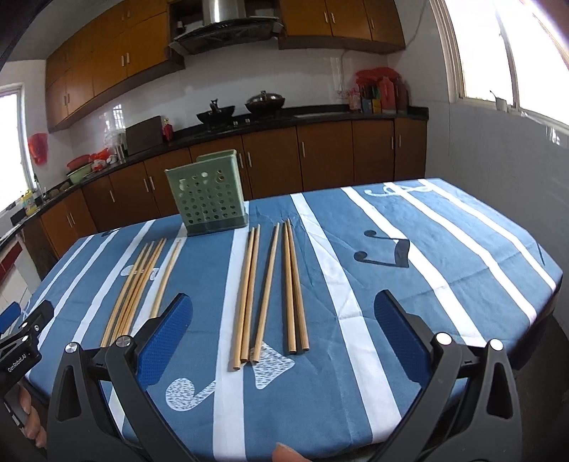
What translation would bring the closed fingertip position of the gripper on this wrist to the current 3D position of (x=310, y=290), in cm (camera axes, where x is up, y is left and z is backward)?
(-3.7, -3.1, -13.5)

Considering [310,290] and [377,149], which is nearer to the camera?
[310,290]

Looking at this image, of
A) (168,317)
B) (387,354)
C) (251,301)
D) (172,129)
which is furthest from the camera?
(172,129)

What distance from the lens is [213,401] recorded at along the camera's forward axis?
14.8cm

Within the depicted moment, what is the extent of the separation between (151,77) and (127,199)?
1143 mm

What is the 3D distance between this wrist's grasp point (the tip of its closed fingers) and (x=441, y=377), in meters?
0.10

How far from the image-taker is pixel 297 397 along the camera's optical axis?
0.15 meters

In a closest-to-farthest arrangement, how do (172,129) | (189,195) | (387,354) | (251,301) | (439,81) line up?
(387,354) → (251,301) → (189,195) → (439,81) → (172,129)

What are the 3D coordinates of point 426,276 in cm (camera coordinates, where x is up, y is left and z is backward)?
(-6.2, -19.1, -24.7)

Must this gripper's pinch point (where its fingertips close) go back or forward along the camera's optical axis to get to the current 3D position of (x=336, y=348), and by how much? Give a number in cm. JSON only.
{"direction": "forward", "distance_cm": 6.1}

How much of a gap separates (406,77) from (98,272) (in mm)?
2458

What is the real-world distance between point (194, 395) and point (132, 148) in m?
2.27

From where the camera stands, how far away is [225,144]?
1380 millimetres

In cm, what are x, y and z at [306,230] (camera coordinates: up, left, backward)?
(0.1, -3.9, -38.9)

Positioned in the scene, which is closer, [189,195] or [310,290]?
[310,290]

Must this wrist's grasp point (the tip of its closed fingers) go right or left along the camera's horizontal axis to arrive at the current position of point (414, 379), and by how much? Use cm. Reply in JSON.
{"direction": "right", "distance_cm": 4.9}

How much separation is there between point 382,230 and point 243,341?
28.8 centimetres

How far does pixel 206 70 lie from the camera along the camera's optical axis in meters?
1.52

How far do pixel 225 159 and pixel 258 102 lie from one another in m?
1.38

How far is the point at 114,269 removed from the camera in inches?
13.50

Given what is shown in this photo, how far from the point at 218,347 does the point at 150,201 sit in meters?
1.65

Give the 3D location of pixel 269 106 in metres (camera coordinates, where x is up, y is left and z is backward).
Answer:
(0.942, 0.111, -1.478)

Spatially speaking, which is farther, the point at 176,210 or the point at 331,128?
the point at 176,210

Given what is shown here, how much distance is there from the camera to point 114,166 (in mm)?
1313

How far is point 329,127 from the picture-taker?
1412mm

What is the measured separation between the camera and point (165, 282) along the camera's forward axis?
298 mm

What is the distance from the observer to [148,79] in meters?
1.36
